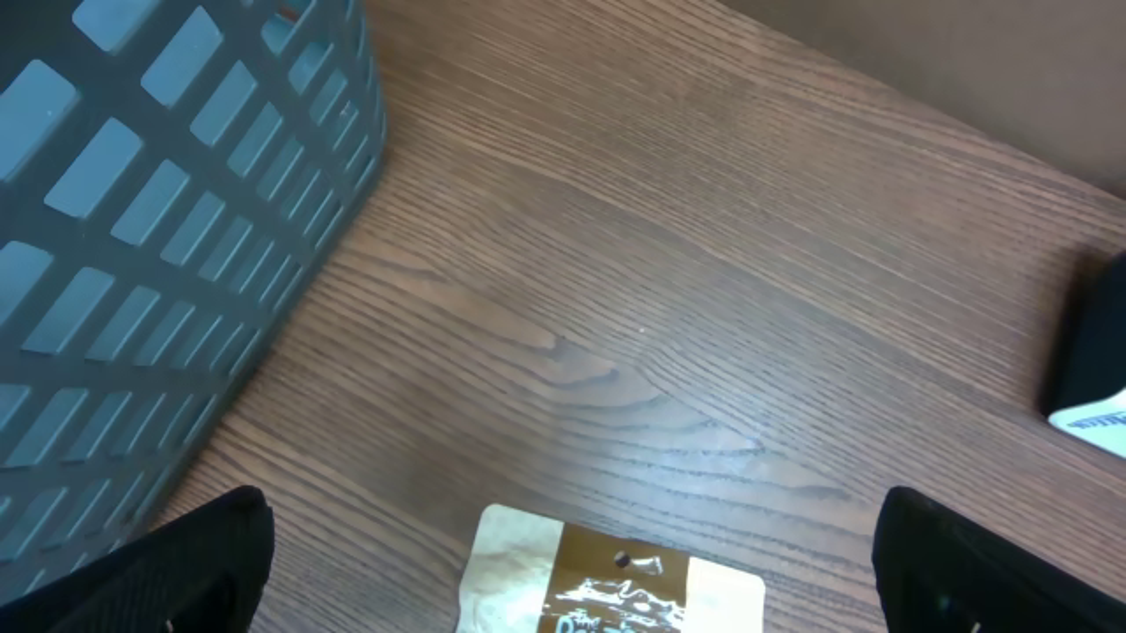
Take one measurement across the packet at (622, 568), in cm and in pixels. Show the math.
True span ≈ 14.1 cm
Edges: (467, 568), (732, 568)
Span in pixels = 732 - 467 = 265 px
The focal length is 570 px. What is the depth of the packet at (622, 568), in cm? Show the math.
Distance from the camera = focal length * true span / span in pixels = 570 * 14.1 / 265 = 30.3 cm
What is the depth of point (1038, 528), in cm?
32.2
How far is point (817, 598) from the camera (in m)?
0.307
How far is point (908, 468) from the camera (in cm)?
32.5
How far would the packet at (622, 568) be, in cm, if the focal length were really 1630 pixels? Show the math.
Distance from the camera = focal length * true span / span in pixels = 1630 * 14.1 / 265 = 86.7 cm
